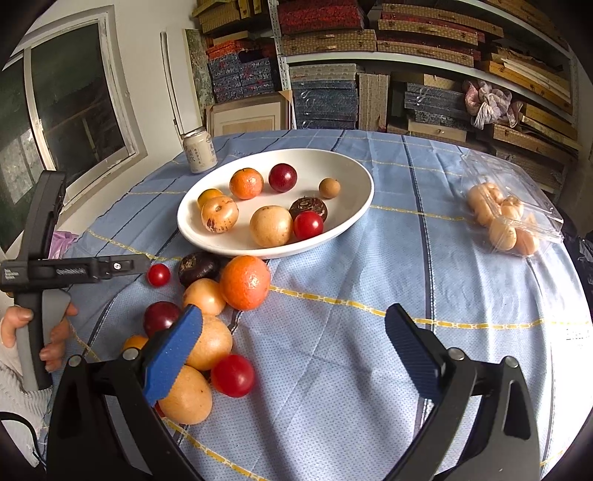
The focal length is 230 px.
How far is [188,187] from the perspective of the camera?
41.8cm

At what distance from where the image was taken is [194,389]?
0.116m

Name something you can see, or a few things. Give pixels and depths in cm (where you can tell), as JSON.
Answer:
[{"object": "dark fruit", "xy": [196, 266], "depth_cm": 21.6}, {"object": "drink can", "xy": [199, 155], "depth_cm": 43.0}, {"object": "small red tomato", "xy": [159, 275], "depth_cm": 21.4}, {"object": "white oval plate", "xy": [352, 211]}]

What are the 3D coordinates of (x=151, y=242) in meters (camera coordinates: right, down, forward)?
(-0.211, -0.001, 0.292)

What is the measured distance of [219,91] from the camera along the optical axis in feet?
4.465

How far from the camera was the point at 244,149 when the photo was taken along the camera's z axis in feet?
1.785

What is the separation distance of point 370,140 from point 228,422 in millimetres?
590

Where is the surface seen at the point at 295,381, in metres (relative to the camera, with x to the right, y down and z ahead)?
(0.002, 0.099, 0.142)

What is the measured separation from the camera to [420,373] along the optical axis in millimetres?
64

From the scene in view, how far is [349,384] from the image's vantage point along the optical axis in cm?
13.5

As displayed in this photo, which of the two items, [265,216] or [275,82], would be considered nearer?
[265,216]

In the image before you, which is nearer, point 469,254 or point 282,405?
point 282,405

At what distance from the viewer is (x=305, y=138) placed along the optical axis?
1.810 ft

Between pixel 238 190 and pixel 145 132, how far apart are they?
4.269 feet

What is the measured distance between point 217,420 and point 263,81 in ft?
5.352

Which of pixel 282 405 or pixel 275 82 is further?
pixel 275 82

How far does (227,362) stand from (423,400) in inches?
5.54

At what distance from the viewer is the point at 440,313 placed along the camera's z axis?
16.1cm
